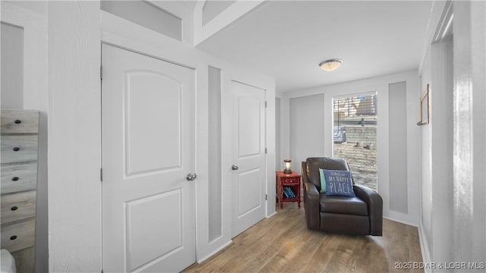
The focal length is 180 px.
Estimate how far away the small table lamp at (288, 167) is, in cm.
333.9
